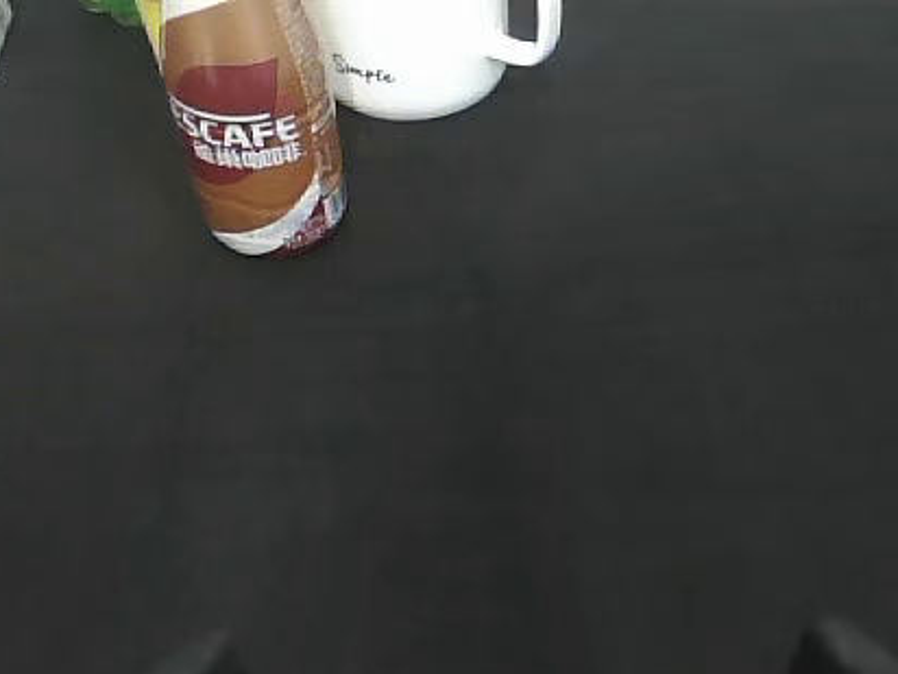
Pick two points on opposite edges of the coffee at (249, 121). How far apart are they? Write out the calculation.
Actual size ≈ 5.2 cm
Edges: (182, 133), (335, 108)
Size in the image = √((335 − 182)² + (133 − 108)²) = 155 px
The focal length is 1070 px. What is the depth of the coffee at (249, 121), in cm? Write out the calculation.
Distance from the camera = focal length × actual size ÷ size in the image = 1070 × 5.2 ÷ 155 = 35.9 cm
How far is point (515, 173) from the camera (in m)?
0.42
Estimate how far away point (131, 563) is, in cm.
31.7
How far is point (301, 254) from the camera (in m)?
0.39
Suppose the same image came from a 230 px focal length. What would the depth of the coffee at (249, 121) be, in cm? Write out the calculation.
Distance from the camera = focal length × actual size ÷ size in the image = 230 × 5.2 ÷ 155 = 7.7 cm
